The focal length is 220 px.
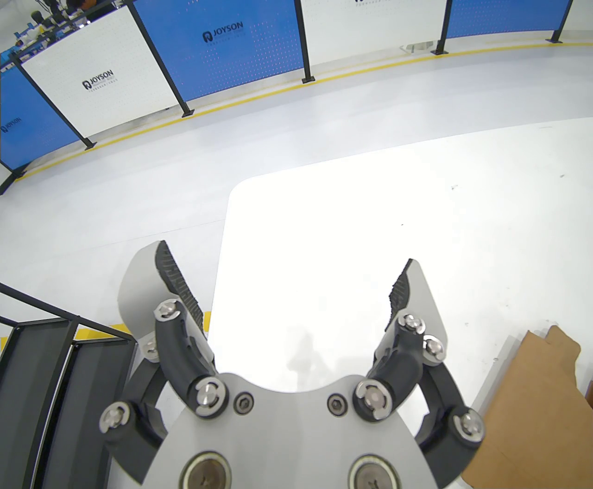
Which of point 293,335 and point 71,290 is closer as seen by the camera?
point 293,335

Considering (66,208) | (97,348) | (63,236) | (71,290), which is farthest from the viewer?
(66,208)

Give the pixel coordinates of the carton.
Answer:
(533, 394)

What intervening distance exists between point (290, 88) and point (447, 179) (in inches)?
91.24

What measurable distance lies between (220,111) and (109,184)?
1222 millimetres

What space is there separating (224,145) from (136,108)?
4.088ft

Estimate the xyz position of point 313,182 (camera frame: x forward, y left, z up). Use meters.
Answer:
(0.407, -0.045, 0.125)

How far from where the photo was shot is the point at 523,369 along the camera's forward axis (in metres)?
0.20

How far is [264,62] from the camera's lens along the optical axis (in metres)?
1.99

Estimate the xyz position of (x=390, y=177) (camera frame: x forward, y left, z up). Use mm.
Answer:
(377, -175, 126)

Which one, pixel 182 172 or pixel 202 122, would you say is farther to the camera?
pixel 202 122

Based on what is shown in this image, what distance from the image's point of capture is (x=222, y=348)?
27.3 centimetres

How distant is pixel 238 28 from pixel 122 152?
1573 millimetres

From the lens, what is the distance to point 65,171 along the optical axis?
2.22 m

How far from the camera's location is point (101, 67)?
1835 mm

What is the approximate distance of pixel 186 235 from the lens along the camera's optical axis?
1326 mm

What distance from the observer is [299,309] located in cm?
28.2

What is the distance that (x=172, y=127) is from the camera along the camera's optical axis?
2177 millimetres
